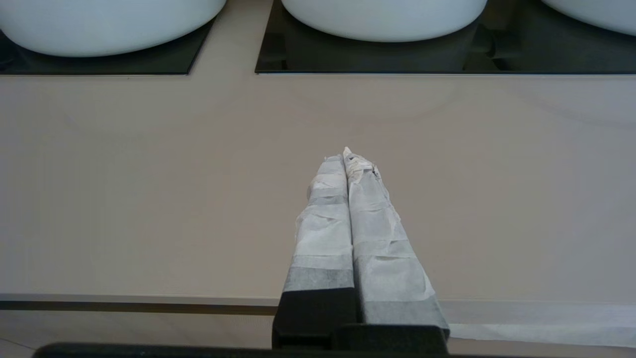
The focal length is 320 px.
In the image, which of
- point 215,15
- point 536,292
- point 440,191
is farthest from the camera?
point 215,15

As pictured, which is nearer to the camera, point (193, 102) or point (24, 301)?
point (24, 301)

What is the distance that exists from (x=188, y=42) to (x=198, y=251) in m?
0.314

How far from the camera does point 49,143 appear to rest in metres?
0.311

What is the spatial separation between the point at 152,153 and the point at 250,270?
158 mm

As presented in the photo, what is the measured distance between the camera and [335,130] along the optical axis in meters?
0.319

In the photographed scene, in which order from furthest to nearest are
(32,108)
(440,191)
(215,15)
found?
(215,15) → (32,108) → (440,191)

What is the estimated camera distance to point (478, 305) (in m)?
0.217

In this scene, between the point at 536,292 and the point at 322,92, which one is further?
the point at 322,92

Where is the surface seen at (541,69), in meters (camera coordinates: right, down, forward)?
(0.259, -0.130, 0.372)

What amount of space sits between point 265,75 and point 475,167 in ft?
0.819

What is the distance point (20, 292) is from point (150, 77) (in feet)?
0.840

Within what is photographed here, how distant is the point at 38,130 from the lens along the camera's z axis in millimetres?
323

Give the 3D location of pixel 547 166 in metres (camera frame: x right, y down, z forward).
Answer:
(0.205, -0.013, 0.286)

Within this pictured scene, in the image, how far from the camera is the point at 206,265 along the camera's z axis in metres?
0.237

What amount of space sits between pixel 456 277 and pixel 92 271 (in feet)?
0.861

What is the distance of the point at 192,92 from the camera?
0.357 m

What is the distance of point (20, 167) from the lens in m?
0.295

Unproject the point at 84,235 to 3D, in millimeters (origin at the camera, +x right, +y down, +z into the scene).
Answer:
(-184, 43, 248)

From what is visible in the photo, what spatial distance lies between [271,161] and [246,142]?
1.39 inches

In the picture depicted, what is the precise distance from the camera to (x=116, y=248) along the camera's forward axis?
241 mm

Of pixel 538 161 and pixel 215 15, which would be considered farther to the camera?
pixel 215 15

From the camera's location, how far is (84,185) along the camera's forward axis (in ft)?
0.922
